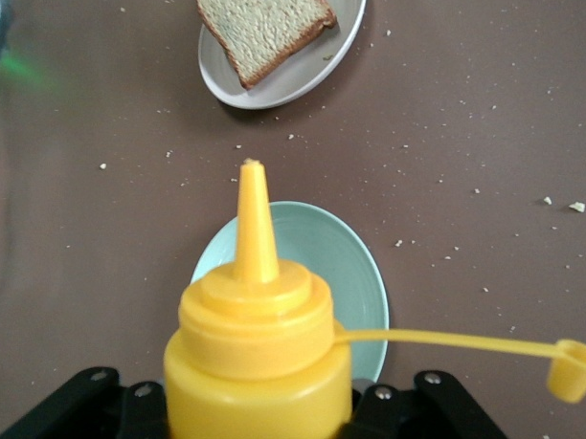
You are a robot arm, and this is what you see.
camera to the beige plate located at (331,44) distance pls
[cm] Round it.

36 cm

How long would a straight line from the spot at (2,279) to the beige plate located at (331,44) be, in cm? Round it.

61 cm

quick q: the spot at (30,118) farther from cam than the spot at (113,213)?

yes

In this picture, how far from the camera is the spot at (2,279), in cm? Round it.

59 cm

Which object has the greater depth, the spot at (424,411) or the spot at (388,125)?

the spot at (388,125)

